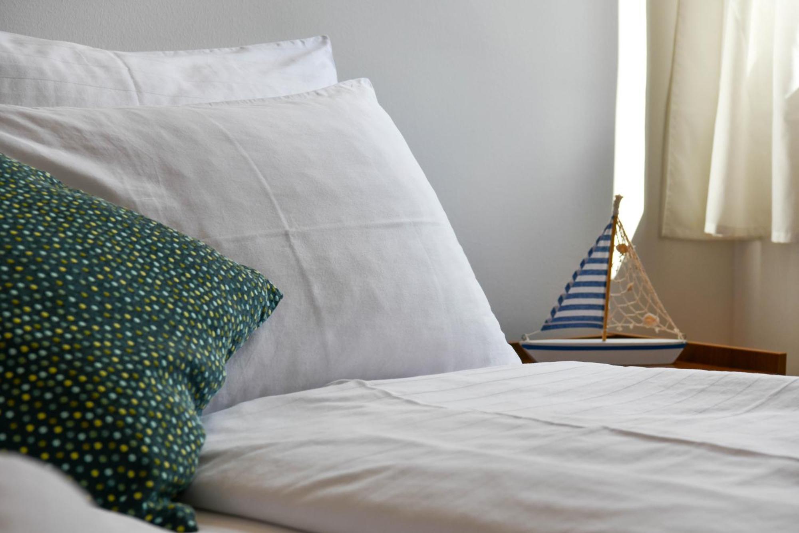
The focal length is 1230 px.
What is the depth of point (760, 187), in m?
1.821
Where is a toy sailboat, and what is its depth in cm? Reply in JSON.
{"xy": [607, 309], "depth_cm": 159.1}
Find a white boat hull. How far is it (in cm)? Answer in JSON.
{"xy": [605, 350], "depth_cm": 152.9}
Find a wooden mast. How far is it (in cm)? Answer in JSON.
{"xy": [609, 266], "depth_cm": 159.4}
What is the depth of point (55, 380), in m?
0.916
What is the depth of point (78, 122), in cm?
113.0
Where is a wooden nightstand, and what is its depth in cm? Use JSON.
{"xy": [712, 359], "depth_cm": 161.7}
